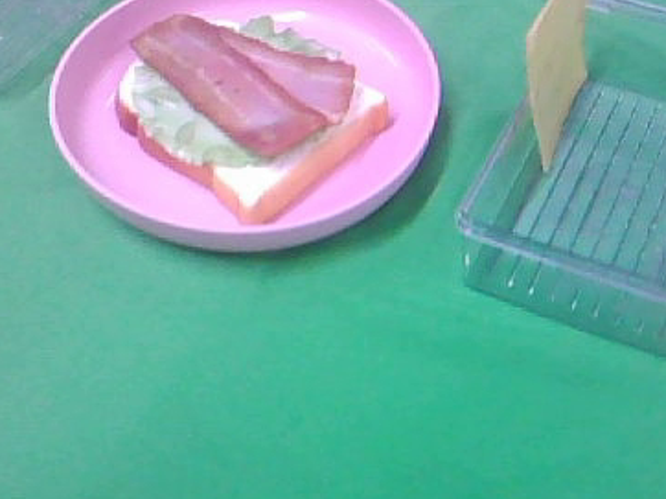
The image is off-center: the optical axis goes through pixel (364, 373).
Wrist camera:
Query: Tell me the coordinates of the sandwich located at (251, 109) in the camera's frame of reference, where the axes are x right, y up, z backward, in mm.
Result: -58, 136, -478
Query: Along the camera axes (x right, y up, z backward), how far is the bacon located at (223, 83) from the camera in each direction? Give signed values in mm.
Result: -74, 153, -489
